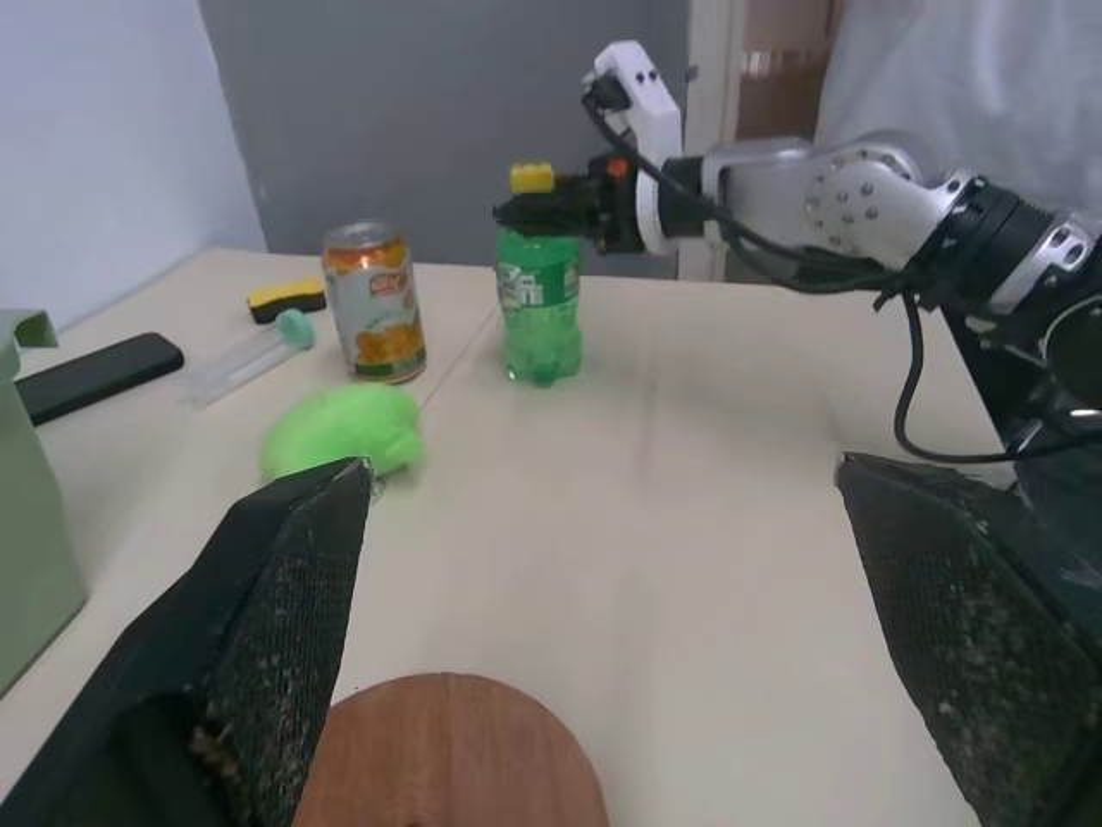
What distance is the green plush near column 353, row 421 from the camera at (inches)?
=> ~16.3in.
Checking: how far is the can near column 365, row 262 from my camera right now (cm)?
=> ~47.7cm.
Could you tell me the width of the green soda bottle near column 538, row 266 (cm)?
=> ~5.2cm.
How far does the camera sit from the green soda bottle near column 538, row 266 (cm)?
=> ~45.0cm.
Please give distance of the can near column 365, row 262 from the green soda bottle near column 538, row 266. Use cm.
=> ~12.5cm.
